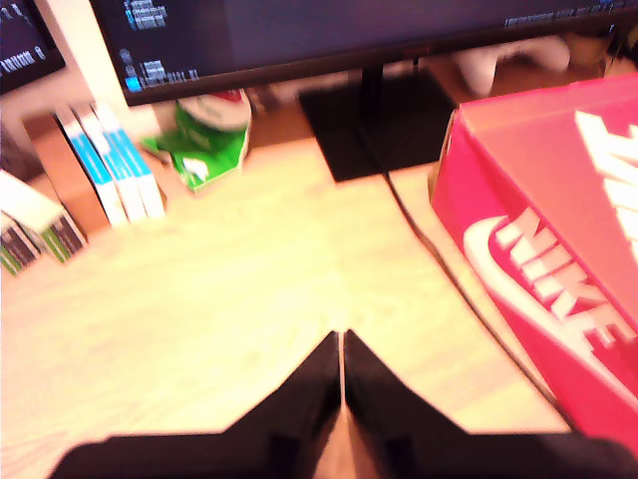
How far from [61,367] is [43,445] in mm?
71

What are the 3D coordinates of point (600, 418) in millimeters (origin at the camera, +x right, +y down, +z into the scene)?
(195, 123, 327)

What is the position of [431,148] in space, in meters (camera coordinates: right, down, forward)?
(0.138, -0.138, 0.617)

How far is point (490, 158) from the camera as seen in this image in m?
0.391

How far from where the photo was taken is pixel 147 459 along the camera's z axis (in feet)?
0.180

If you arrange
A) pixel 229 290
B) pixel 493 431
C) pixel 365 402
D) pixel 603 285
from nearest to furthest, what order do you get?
pixel 365 402, pixel 603 285, pixel 493 431, pixel 229 290

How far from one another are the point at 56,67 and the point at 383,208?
364 mm

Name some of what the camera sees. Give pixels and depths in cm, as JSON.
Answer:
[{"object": "shoebox", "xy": [538, 250], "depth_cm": 35.5}]

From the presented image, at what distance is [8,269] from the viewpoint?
470 millimetres

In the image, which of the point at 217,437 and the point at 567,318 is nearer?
the point at 217,437

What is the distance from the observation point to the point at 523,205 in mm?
364

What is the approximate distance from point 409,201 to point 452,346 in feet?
0.683

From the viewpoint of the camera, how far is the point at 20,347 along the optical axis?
41.8 centimetres

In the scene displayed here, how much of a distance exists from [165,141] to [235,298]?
23.6 cm

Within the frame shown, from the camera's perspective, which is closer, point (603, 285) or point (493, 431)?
point (603, 285)

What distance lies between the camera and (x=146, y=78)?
0.397m

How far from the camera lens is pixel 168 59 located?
39.1 cm

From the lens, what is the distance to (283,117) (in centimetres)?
71.2
